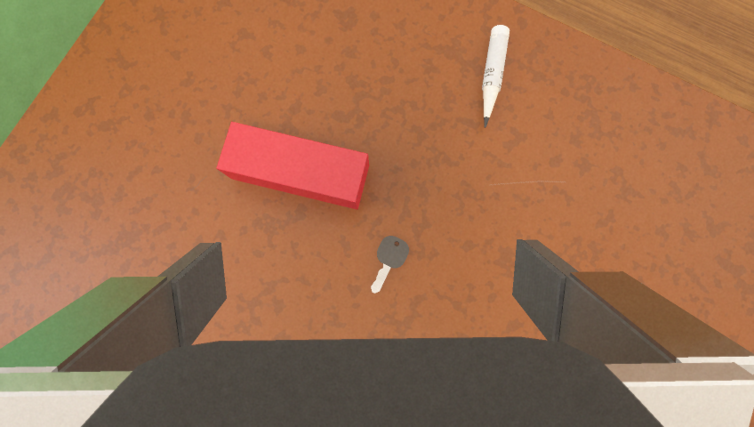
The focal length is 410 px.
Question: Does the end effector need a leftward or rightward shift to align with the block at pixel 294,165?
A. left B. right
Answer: A. left

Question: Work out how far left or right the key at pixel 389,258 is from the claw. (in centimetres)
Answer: 1.6 centimetres right

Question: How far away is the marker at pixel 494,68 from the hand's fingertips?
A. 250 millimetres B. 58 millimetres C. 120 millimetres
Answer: A. 250 millimetres

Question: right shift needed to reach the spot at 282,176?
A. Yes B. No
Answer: B. No

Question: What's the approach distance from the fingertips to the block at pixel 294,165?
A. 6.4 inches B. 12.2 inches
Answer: A. 6.4 inches

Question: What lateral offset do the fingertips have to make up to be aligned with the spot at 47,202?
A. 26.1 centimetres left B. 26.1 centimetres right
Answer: A. 26.1 centimetres left

